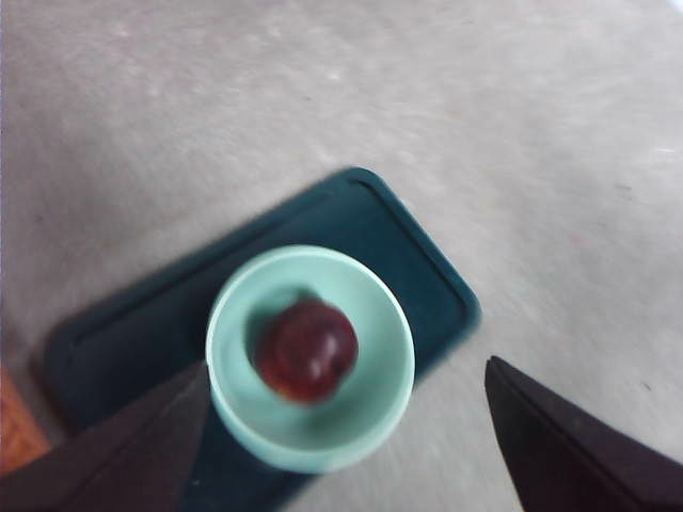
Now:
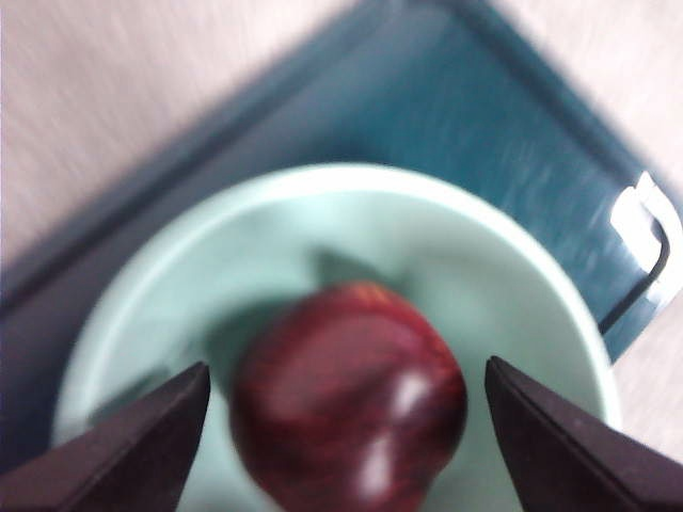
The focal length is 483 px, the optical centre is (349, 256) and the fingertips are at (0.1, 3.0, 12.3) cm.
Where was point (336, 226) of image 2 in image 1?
[312, 274]
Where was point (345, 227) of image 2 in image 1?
[315, 275]
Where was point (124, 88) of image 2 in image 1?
[210, 206]
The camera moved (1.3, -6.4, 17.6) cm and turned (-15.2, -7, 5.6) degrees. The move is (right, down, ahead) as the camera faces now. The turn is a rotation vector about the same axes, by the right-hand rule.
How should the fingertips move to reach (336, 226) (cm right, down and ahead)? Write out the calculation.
Match in image 1: (312, 274)
Lens distortion: small
Corrected for the turn = (312, 274) rotated by (15.2, 7, -5.6) degrees = (367, 145)
Disparity in y = 145 − 226 = -81 px
Pixels from centre = 145 − 256 = -111 px
Depth = (focal length × move down − pixels from centre × move ahead) ÷ disparity = (483 × (-6.4) − (-111) × 17.6) ÷ (-81) = (-3091.2 − (-1953.6)) ÷ (-81) = -1137.6 ÷ (-81) = 14.0 cm
Right of the camera = (x − centre x) × depth ÷ focal length = (336 − 349) × 14.0 ÷ 483 = -0.4 cm
Down from the camera = (y − centre y) × depth ÷ focal length = (226 − 256) × 14.0 ÷ 483 = -0.9 cm
Offset = (right, down, depth) − fingertips = (-0.4, -0.9, 14.0) − (0.1, 3.0, 12.3) = (-0.5, -3.9, 1.7) cm
Between the fingers? no
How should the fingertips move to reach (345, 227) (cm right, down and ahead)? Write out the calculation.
Match in image 1: (315, 275)
Lens distortion: small
Corrected for the turn = (315, 275) rotated by (15.2, 7, -5.6) degrees = (370, 145)
Disparity in y = 145 − 227 = -82 px
Pixels from centre = 145 − 256 = -111 px
Depth = (focal length × move down − pixels from centre × move ahead) ÷ disparity = (483 × (-6.4) − (-111) × 17.6) ÷ (-82) = (-3091.2 − (-1953.6)) ÷ (-82) = -1137.6 ÷ (-82) = 13.9 cm
Right of the camera = (x − centre x) × depth ÷ focal length = (345 − 349) × 13.9 ÷ 483 = -0.1 cm
Down from the camera = (y − centre y) × depth ÷ focal length = (227 − 256) × 13.9 ÷ 483 = -0.8 cm
Offset = (right, down, depth) − fingertips = (-0.1, -0.8, 13.9) − (0.1, 3.0, 12.3) = (-0.2, -3.8, 1.6) cm
Between the fingers? no
